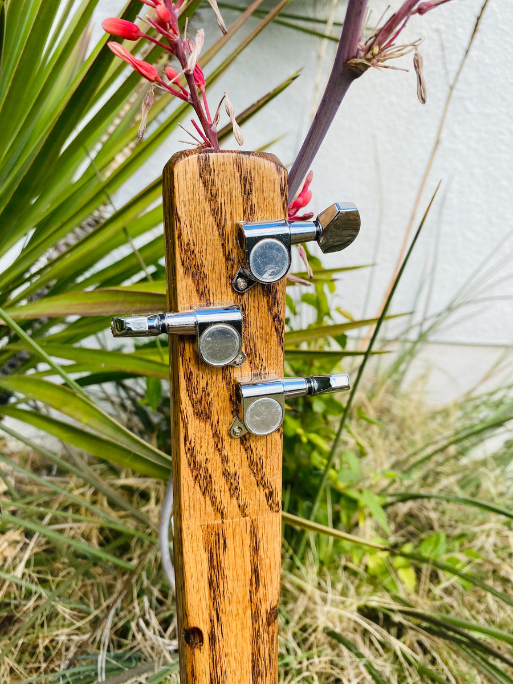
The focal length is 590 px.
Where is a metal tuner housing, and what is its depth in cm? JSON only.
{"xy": [197, 324], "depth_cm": 19.3}
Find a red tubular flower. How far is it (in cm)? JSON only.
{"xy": [135, 62], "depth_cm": 18.9}
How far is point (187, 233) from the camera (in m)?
0.195
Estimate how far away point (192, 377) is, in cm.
20.5
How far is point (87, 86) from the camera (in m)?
0.269
